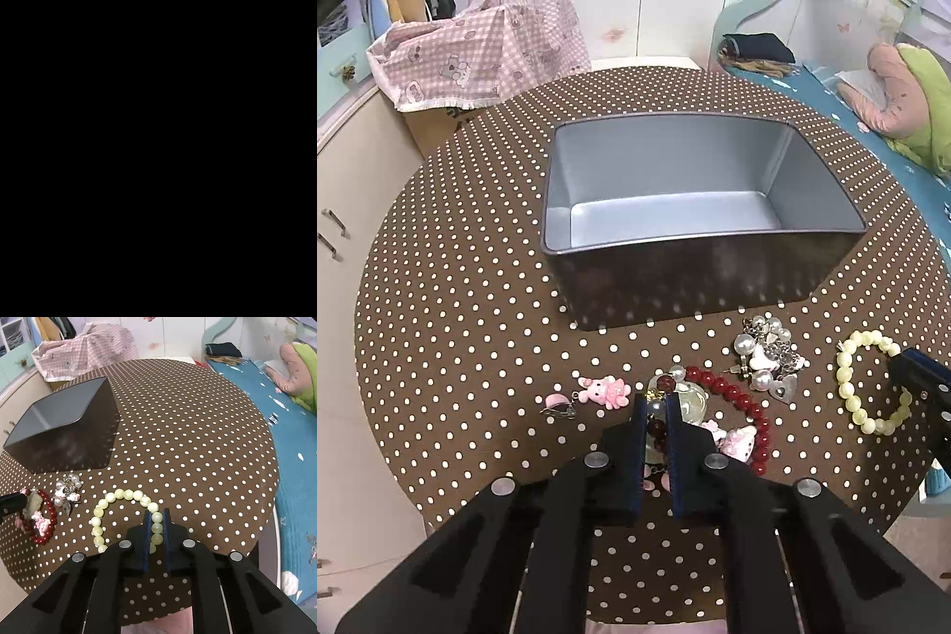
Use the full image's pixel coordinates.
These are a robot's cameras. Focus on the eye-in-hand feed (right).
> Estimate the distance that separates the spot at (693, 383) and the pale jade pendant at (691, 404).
The distance is about 0.5 in.
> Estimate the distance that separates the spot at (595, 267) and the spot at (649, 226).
The distance is about 3.5 in.
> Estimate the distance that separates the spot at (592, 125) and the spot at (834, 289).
The distance is about 7.1 in.
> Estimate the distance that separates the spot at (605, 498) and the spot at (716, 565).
The distance is about 4.0 in.
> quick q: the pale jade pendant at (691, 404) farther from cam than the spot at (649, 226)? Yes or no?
No.
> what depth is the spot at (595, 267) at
Depth: 4.3 in.
